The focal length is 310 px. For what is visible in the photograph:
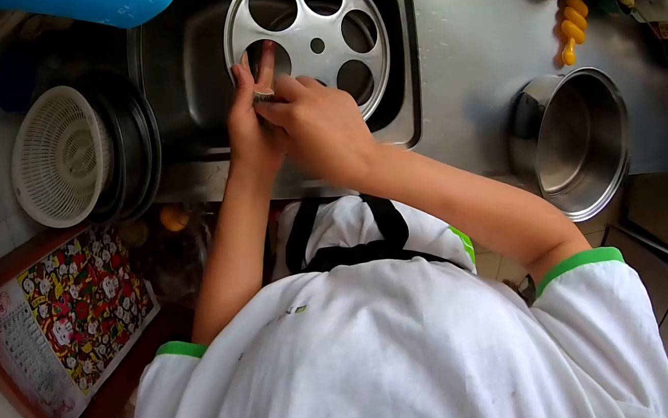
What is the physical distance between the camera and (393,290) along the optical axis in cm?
22.1

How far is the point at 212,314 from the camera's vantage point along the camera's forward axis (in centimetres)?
32.7

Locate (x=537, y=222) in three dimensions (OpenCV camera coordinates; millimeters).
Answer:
(189, 17, 244)

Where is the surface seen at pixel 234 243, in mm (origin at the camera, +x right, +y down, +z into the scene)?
(-111, 41, 339)

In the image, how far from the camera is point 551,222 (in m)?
0.24

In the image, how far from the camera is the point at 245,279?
1.136 feet

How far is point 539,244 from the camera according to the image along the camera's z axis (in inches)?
9.71

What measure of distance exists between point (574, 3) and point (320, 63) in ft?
1.83

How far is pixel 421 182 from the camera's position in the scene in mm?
268

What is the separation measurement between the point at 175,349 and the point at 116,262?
0.55 m

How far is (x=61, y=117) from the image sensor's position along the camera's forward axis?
408 mm

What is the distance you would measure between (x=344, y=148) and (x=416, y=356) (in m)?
0.18

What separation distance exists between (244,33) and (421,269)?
0.30m

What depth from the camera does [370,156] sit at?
27.3 cm

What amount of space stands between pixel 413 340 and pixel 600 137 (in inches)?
25.94

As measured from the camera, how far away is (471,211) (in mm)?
261

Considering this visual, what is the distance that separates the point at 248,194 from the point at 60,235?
19.50 inches

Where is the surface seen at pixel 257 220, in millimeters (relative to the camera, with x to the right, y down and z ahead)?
(-87, 14, 348)
